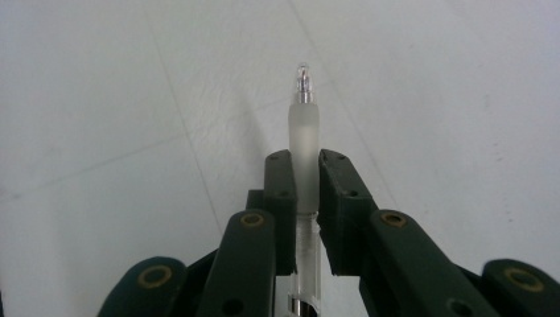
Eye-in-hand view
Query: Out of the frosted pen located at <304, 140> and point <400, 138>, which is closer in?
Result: frosted pen located at <304, 140>
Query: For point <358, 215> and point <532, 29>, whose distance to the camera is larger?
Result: point <532, 29>
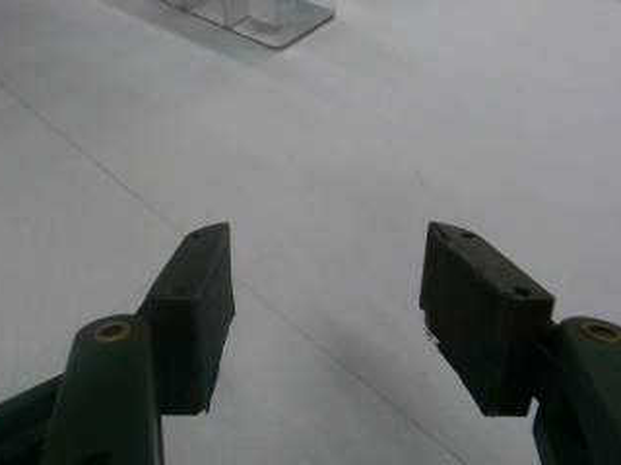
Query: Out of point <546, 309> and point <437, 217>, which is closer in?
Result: point <546, 309>
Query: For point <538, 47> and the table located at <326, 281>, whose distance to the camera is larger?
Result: point <538, 47>
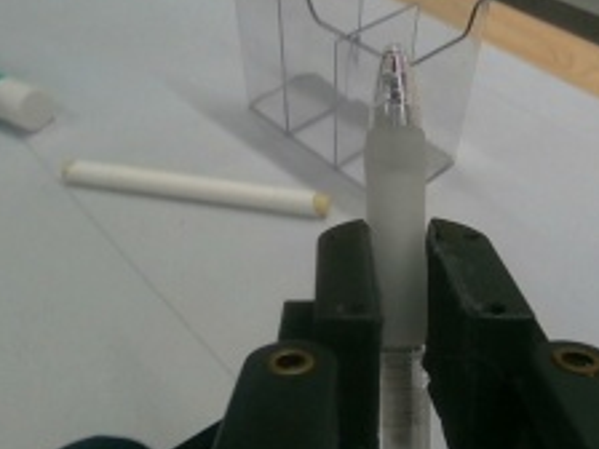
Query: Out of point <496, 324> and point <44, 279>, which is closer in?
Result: point <496, 324>
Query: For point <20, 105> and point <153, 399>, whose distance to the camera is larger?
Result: point <20, 105>
